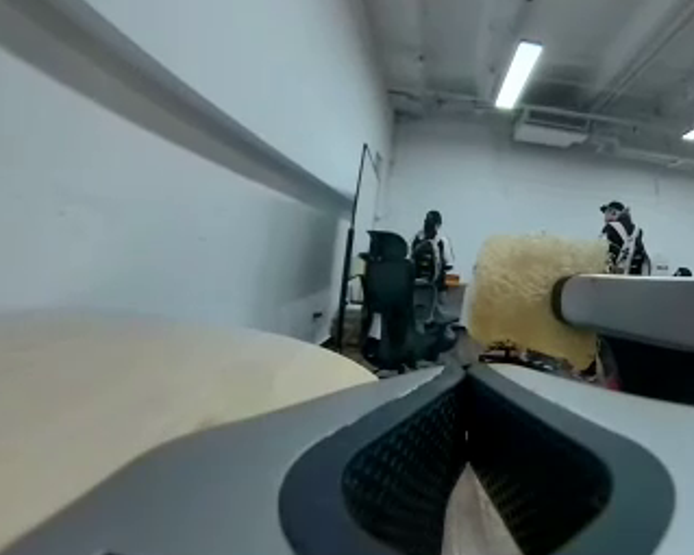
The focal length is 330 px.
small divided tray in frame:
no
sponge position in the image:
(531, 299)
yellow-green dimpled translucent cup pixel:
yellow-green dimpled translucent cup not visible
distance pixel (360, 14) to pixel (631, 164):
419 centimeters
